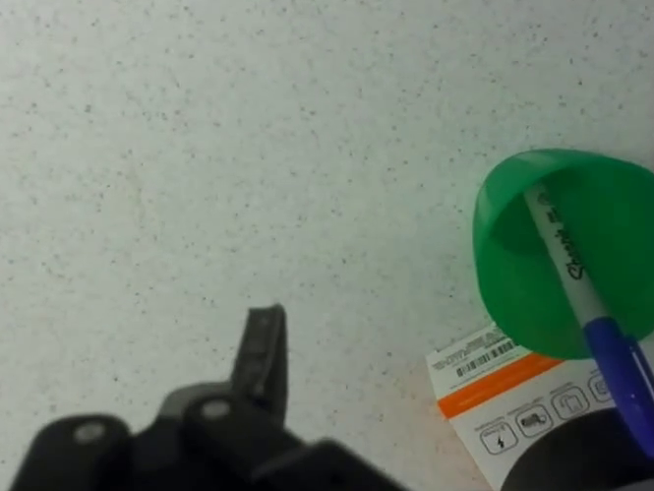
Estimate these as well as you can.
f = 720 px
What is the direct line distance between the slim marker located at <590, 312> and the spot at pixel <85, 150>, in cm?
23.2 centimetres
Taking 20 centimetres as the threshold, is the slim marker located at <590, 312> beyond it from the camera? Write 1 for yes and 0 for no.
1
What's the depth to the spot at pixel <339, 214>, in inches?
13.5 inches
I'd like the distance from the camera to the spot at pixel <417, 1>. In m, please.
0.311 metres
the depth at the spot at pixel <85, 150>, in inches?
13.2 inches
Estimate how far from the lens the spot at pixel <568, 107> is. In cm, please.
32.5 centimetres
